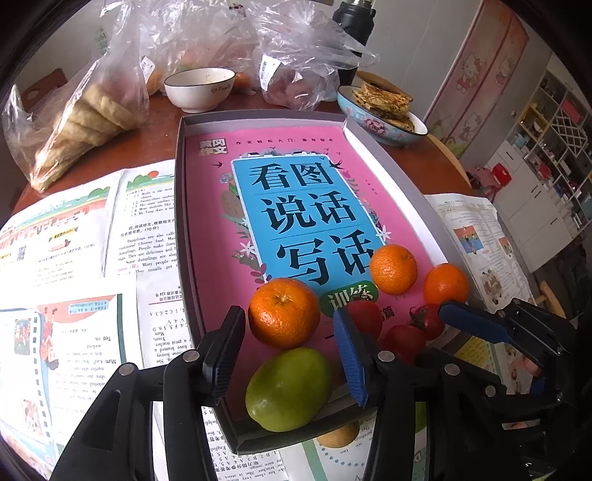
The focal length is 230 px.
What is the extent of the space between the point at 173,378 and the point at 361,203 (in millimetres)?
212

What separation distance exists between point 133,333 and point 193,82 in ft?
1.259

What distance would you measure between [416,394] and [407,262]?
0.108 m

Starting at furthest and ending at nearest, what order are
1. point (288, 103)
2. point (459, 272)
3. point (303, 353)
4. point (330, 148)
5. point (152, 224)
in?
point (288, 103), point (330, 148), point (152, 224), point (459, 272), point (303, 353)

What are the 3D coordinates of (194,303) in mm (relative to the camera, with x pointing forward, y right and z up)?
(126, -58, -30)

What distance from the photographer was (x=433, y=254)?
7.98 inches

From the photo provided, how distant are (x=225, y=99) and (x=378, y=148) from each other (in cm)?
27.0

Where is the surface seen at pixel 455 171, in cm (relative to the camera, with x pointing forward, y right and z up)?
(37.8, 35.4, 17.6)

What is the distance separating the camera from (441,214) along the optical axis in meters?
0.267

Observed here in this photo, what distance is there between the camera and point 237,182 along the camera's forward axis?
201 millimetres

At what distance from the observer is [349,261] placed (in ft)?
0.589

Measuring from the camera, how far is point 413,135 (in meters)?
0.292

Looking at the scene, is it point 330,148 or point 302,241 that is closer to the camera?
point 302,241

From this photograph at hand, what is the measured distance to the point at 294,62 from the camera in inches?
10.07

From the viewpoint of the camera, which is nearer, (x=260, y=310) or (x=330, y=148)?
(x=260, y=310)

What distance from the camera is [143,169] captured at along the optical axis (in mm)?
205

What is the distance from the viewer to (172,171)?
20.9 cm
